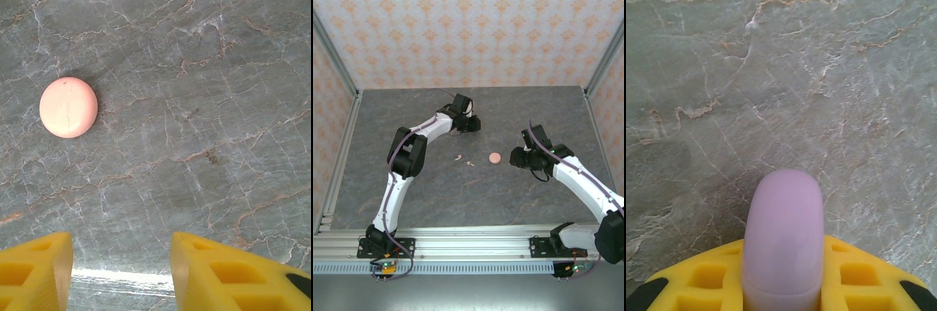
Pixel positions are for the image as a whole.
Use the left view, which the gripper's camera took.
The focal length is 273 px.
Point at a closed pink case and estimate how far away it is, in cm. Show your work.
Pixel: (69, 107)
Endpoints: (68, 77), (68, 138)
Size in pixels = 138 - 77 = 61 px
True size ≈ 4.8 cm
Depth = focal length · true size / size in pixels = 273 · 4.8 / 61 = 21.5 cm
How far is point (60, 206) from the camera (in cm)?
23.7
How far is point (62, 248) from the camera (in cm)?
7.9
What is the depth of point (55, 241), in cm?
8.1
